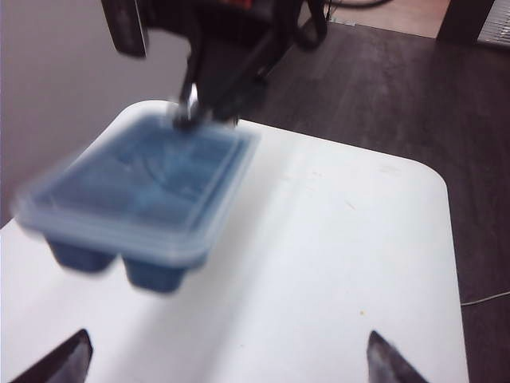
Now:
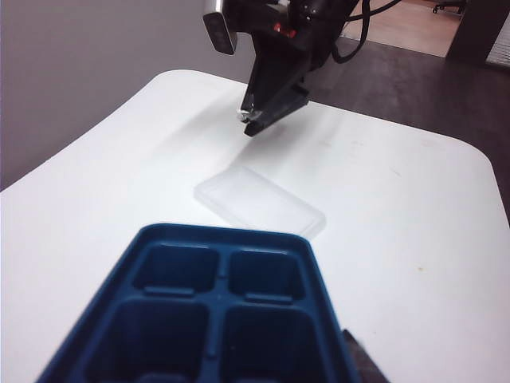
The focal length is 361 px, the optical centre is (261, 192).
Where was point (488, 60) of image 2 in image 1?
[480, 39]
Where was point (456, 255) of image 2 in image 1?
[398, 296]
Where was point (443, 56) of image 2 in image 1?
[434, 36]
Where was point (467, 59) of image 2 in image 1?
[458, 39]
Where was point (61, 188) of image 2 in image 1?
[27, 247]
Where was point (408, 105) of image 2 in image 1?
[397, 92]
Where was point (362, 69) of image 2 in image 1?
[351, 56]
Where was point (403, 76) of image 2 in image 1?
[393, 61]
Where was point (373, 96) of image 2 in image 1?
[362, 85]
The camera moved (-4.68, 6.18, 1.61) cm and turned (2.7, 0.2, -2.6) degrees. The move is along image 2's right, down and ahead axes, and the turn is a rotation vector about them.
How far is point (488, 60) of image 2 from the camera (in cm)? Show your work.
Same point in image 1: (480, 39)
Lens distortion: small
With the camera's turn undone = (480, 39) rotated by (-2.7, -0.2, 2.6) degrees = (481, 69)
Disparity in y = 69 - 60 = 9 px, too small to triangulate
Estimated depth: about 261.8 cm
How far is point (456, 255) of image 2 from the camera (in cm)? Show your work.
Same point in image 1: (398, 296)
Lens distortion: small
With the camera's turn undone = (398, 296) rotated by (-2.7, -0.2, 2.6) degrees = (393, 321)
Disparity in y = 321 - 255 = 66 px
Pixels from centre = 321 - 192 = 129 px
Depth = (focal length * move down - pixels from centre * move ahead) / disparity = (361 * 6.18 - 129 * 1.61) / 66 = (2230.98 - 207.69) / 66 = 2023.29 / 66 = 30.7 cm
